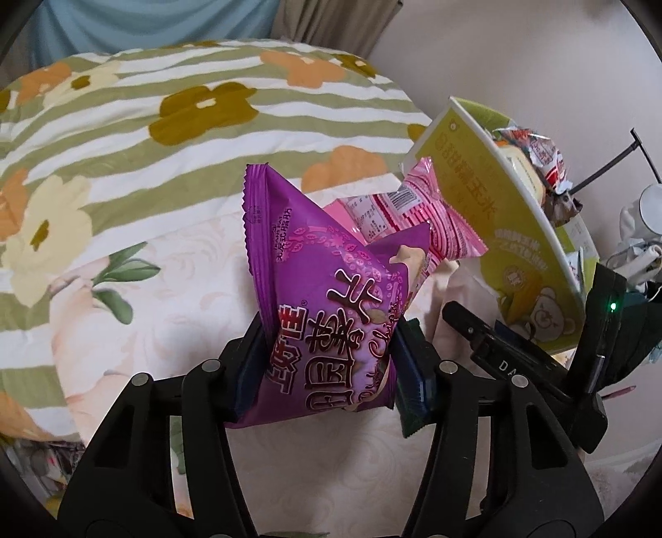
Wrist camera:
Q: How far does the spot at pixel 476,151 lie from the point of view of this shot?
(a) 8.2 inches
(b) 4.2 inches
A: a
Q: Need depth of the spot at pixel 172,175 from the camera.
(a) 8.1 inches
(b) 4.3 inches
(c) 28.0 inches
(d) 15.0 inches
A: d
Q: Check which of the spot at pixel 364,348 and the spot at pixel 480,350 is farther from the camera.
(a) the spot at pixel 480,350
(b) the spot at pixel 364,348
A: a
